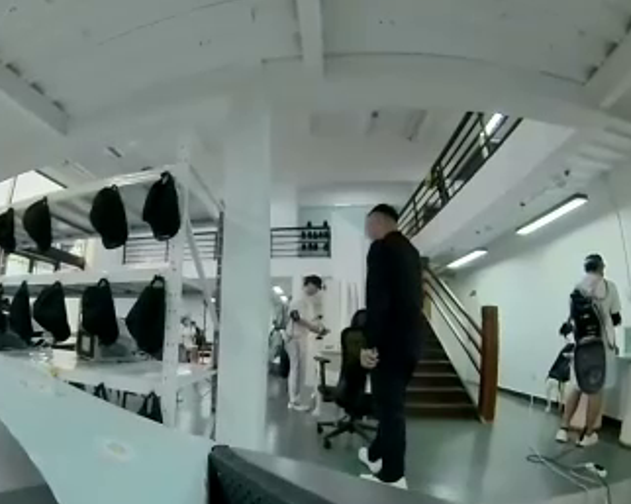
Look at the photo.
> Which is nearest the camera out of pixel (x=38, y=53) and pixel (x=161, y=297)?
pixel (x=161, y=297)
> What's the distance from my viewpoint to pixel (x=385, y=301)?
roughly 1.69 m
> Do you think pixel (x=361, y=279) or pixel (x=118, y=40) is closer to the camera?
pixel (x=118, y=40)
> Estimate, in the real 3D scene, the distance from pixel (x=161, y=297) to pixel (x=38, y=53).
roughly 1.82 m
